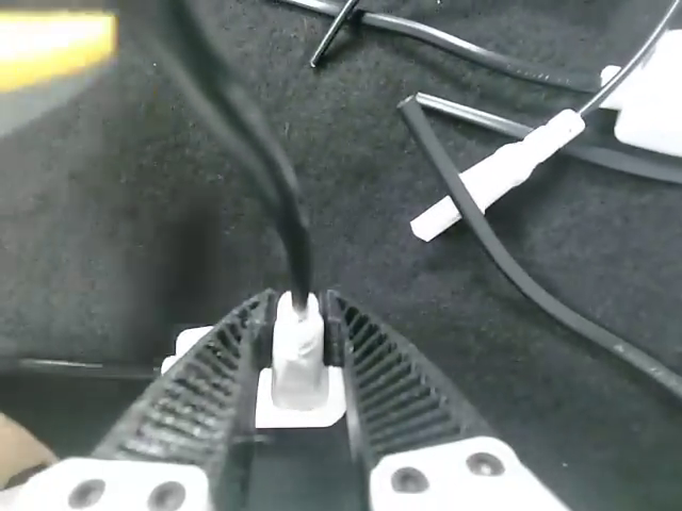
Taking the loose white plug at 501,171 as the reference, how far behind it is the surface at 209,188 in depth (m)?
About 0.039 m

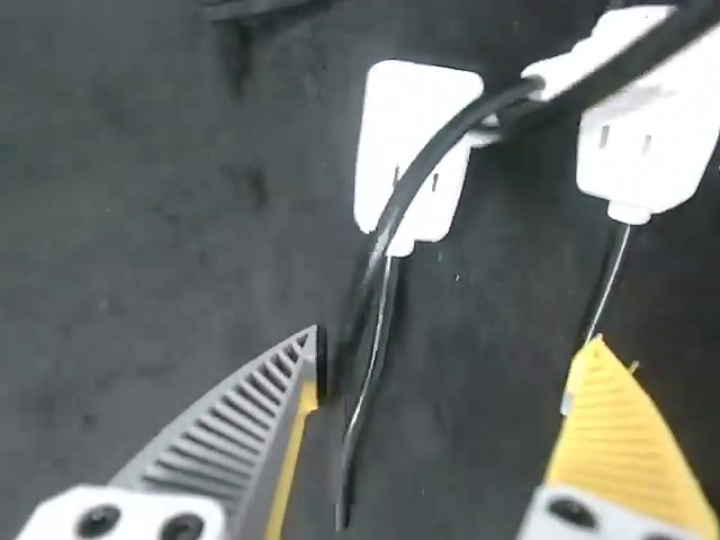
Taking the surface at 108,44 as the reference, how far behind it is the surface at 461,410 in depth (m)?
About 0.029 m

